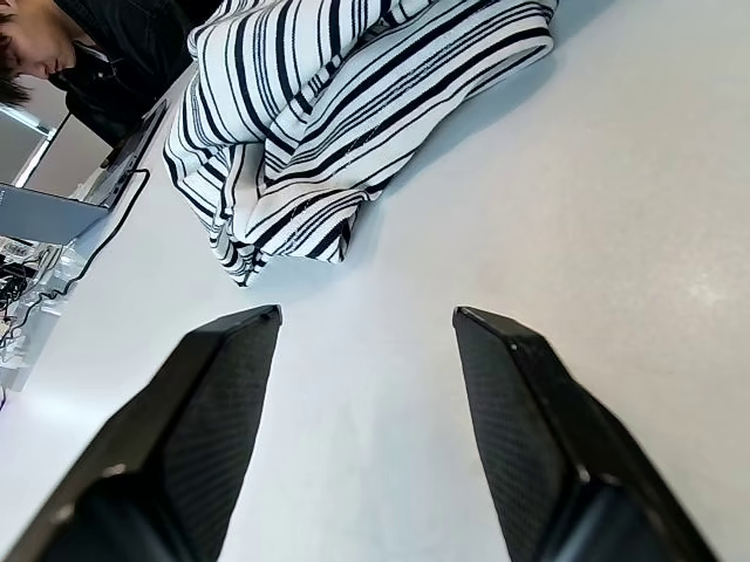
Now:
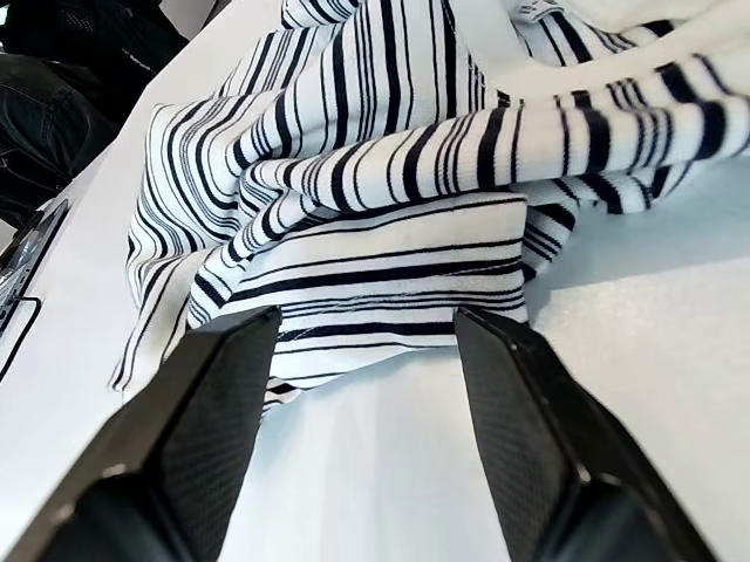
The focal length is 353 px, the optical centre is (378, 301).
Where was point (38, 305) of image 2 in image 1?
[147, 175]
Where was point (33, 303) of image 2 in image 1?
[143, 174]
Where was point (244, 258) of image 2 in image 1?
moved
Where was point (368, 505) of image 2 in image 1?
[396, 222]
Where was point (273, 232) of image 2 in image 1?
moved
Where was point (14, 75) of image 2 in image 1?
out of view
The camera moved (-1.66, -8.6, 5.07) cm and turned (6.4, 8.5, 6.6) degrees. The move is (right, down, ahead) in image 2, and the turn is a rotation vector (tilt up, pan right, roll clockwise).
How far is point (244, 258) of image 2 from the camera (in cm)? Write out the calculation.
Match in image 1: it moved, so can't triangulate
Depth by eye ≈ 15.0 cm
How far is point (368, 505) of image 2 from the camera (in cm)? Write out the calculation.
Match in image 1: (396, 222)
Lens distortion: small
Without the rotation = (396, 222) rotated by (-6.4, -8.5, -6.6) degrees = (337, 264)
Shift in y = 264 - 505 = -241 px
Pixels from centre = 264 - 301 = -37 px
Depth = (focal length · move down - pixels from centre · move ahead) / shift = (353 · (-8.6) - (-37) · 5.07) / (-241) = (-3035.8 - (-187.59)) / (-241) = -2848.21 / (-241) = 11.8 cm
